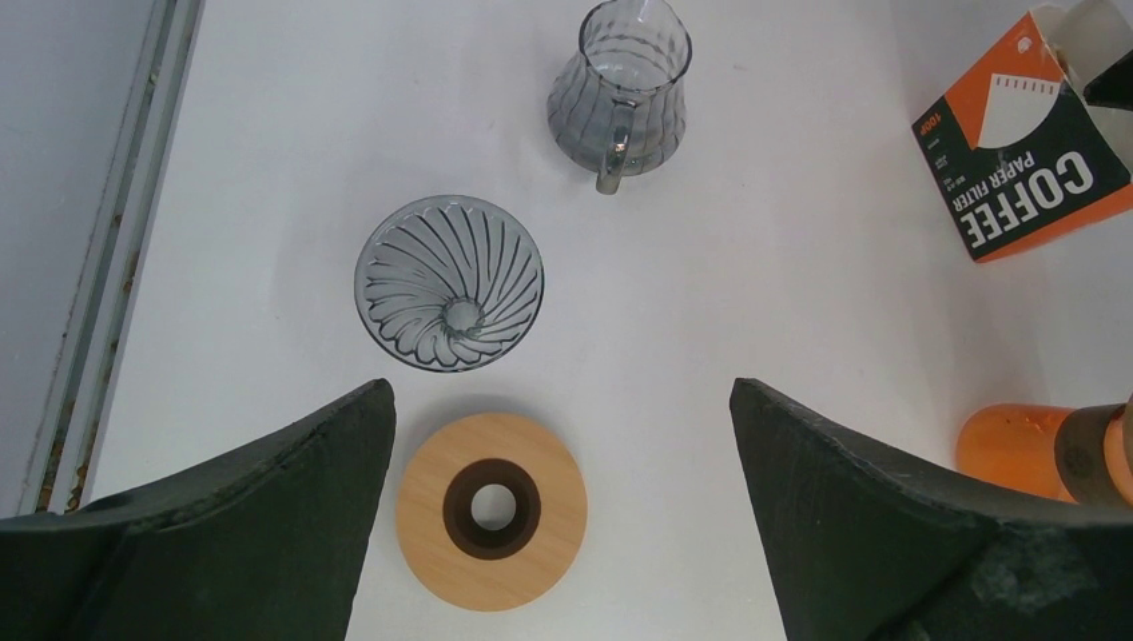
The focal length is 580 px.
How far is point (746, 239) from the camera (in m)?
0.451
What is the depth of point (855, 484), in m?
0.086
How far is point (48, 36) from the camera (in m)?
0.401
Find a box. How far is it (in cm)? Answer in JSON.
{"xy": [1028, 150], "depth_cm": 39.2}
